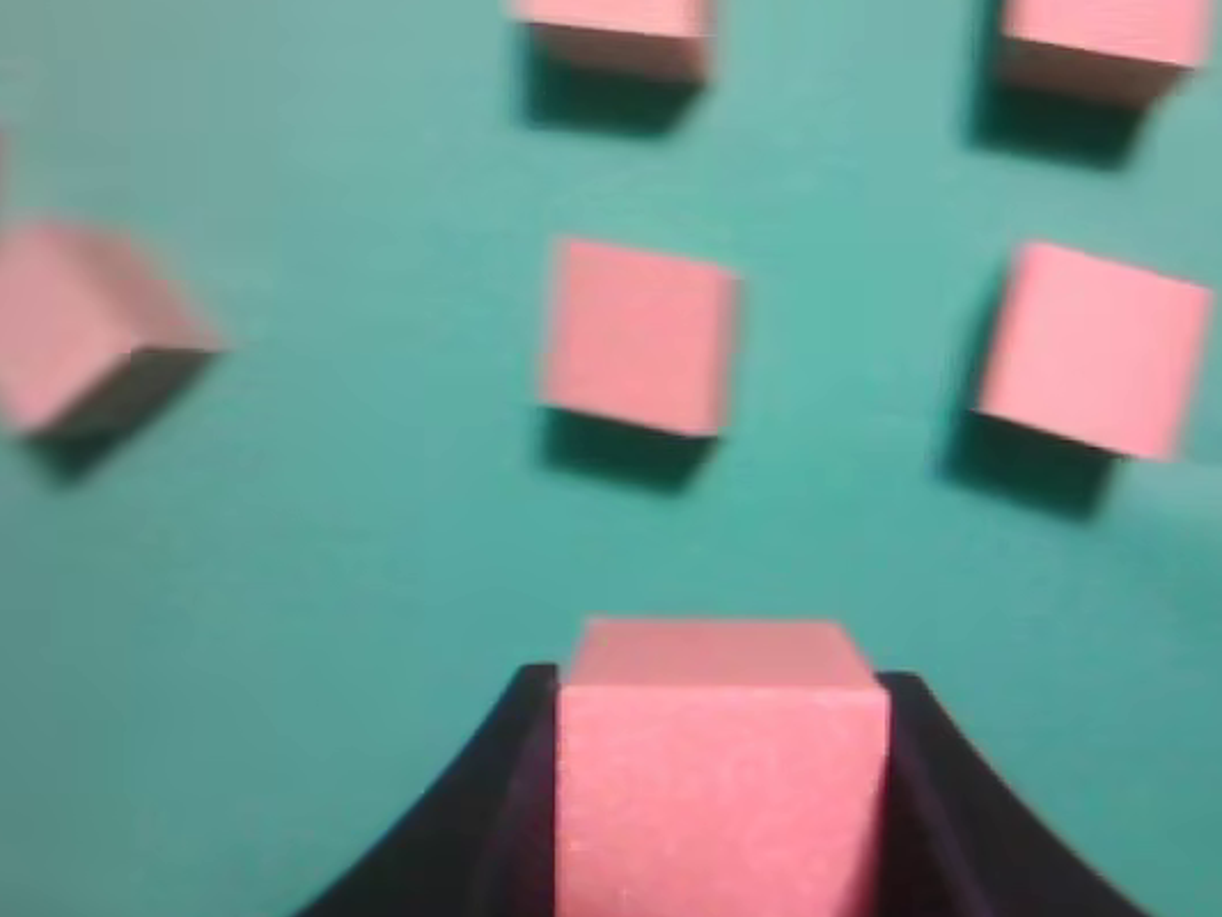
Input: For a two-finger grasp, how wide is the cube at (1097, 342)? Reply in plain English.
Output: The width across the cube at (1097, 342) works out to 0.032m.
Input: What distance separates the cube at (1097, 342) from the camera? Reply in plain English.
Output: The z-distance from the camera to the cube at (1097, 342) is 0.190m.
